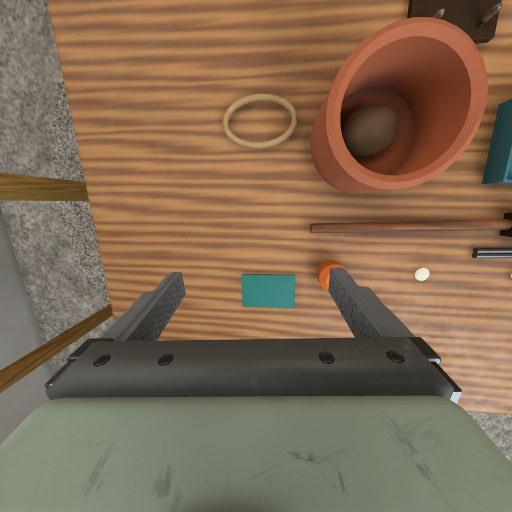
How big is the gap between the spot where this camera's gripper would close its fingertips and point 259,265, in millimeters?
308

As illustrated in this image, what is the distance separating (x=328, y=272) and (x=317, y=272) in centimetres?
3.6

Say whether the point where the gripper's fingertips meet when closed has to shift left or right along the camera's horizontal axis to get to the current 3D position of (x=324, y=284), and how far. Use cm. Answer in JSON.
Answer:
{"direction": "right", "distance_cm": 13.8}

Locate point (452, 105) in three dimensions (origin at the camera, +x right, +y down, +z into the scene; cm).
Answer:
(26.3, -20.2, 28.4)

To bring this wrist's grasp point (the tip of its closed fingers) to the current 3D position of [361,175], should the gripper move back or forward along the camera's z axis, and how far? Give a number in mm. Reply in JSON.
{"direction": "forward", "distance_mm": 122}

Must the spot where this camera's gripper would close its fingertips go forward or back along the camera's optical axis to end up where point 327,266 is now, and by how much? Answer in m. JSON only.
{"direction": "forward", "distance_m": 0.261}

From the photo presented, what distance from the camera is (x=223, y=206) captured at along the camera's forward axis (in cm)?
44.7

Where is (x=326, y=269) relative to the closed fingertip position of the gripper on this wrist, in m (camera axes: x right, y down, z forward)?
(0.141, 0.008, 0.259)

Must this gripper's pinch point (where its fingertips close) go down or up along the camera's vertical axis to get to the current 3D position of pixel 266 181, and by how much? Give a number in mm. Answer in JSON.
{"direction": "up", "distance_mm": 169}

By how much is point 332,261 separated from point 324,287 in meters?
0.058

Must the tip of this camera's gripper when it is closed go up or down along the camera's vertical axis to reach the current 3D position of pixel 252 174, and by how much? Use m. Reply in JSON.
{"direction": "up", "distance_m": 0.183}

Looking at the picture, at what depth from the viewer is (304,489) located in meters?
0.038

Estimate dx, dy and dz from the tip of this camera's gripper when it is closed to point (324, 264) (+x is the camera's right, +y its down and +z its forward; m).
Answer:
(0.143, -0.002, 0.278)

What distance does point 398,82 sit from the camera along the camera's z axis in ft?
1.090

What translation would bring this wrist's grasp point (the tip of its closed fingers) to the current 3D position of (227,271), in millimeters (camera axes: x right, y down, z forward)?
(-64, 16, 319)

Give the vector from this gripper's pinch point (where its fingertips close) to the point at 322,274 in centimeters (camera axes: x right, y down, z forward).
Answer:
(13.4, 1.8, 26.2)

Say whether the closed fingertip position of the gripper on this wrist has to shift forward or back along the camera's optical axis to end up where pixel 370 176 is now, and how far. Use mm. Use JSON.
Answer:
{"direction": "forward", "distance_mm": 121}

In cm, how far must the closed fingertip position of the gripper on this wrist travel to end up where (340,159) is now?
22.4

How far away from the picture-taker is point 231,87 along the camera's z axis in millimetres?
393
